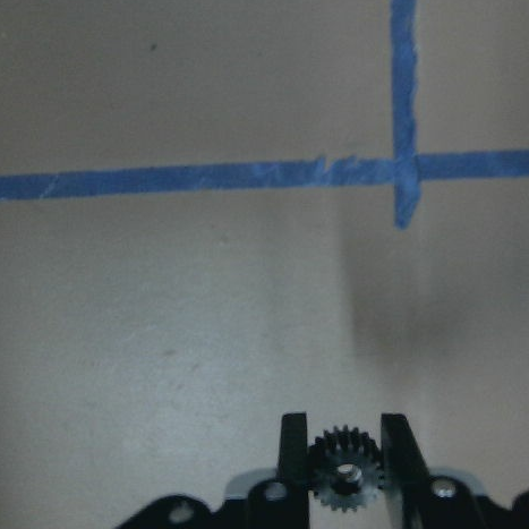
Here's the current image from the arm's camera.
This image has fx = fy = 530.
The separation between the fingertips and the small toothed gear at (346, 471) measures 0.017 m.
